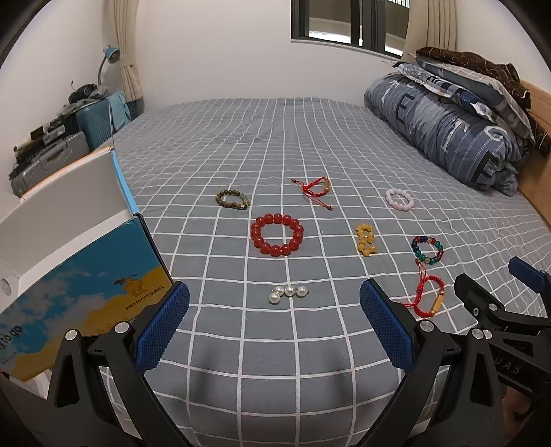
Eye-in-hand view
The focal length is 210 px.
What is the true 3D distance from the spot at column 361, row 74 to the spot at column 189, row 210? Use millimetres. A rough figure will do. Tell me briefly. Around 1256 millimeters, point to point.
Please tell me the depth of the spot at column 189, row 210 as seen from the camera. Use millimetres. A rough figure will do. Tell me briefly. The spot at column 189, row 210 sits about 334 millimeters away.
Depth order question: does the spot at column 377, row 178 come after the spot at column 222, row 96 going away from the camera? No
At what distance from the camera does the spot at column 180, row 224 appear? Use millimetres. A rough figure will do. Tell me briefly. That's 308 millimeters.
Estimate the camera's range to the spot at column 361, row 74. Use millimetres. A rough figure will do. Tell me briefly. Maybe 942 millimeters.
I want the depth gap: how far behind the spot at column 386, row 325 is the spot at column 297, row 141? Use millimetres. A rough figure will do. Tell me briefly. About 589 millimeters further away.
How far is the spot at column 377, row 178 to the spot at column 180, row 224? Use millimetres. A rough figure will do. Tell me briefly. ~432 millimeters
